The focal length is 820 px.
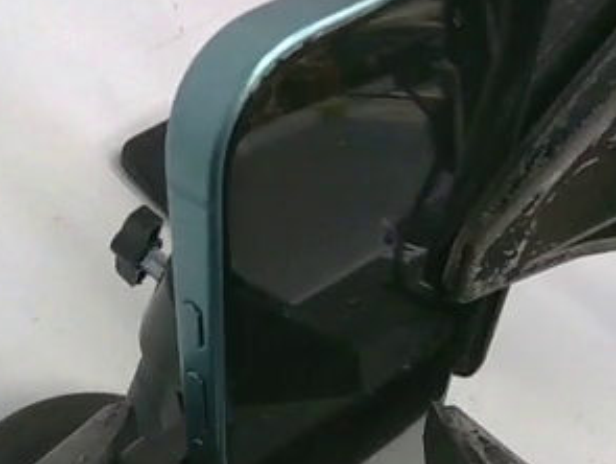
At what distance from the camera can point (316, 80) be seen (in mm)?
99

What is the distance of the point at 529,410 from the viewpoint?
1.343ft

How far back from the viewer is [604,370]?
44.7 centimetres

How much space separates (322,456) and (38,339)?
225 mm

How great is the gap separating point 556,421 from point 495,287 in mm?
290

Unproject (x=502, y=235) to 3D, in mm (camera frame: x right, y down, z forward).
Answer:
(34, 1, 144)

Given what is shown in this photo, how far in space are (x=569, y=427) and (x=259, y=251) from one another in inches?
13.74

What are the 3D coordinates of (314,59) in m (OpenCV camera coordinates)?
(0.001, -0.020, 0.097)

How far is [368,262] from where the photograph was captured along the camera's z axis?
13.0 centimetres

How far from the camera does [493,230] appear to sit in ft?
0.47

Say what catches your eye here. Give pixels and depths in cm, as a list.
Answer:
- teal-edged dark phone (328, 218): 11.7 cm

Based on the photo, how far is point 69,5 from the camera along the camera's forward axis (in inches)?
18.04

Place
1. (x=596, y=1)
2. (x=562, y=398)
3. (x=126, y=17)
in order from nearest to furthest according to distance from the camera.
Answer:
(x=596, y=1)
(x=562, y=398)
(x=126, y=17)

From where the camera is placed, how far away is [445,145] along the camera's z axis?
0.423 feet

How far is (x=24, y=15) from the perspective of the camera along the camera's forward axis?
440 millimetres

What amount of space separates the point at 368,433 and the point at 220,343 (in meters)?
0.05

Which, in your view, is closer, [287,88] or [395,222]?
[287,88]

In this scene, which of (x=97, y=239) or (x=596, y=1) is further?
(x=97, y=239)
